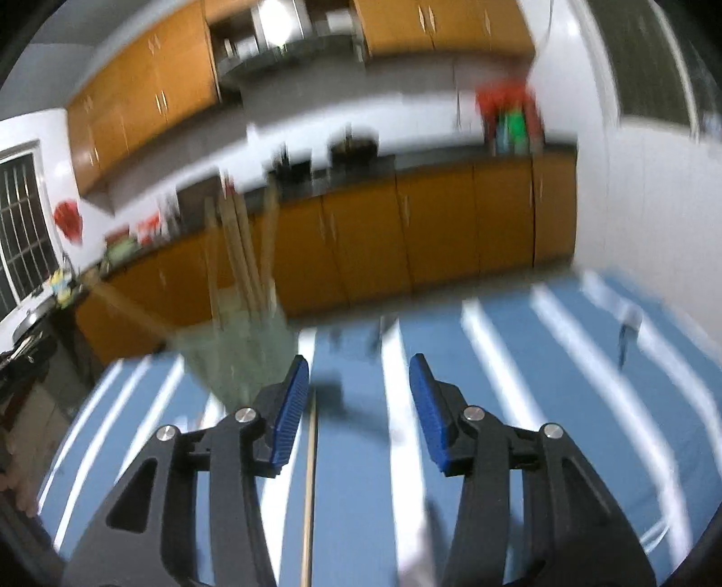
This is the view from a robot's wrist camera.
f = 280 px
Of the spot at (512,137) and the lone chopstick at (308,488), the camera is closer to the lone chopstick at (308,488).
From the viewpoint of this photo, the holder at (235,357) is 0.3m away.
The spot at (412,165) has a depth from the camera of 1.3m.
